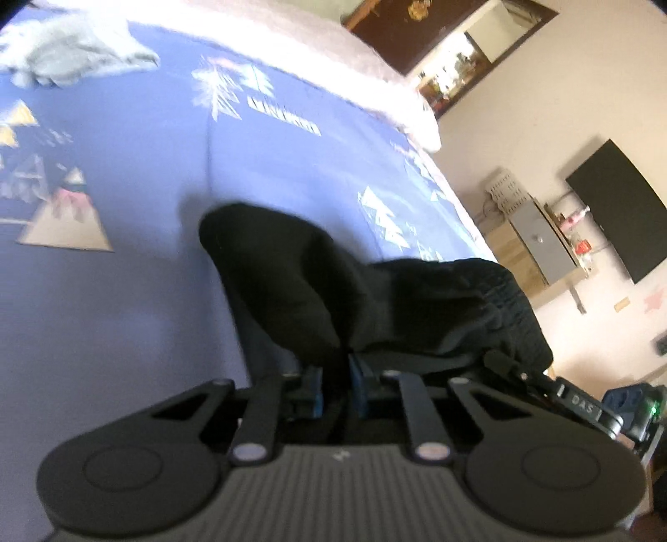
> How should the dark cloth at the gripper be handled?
Keep a firm pinch on the fabric and lift it slowly so it doesn't slip or snag.
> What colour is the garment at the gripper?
Black
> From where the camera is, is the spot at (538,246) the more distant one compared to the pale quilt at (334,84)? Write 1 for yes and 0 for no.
1
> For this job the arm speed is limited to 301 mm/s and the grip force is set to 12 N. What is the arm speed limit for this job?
The arm speed limit is 301 mm/s.
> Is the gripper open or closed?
Closed, pinching the fabric
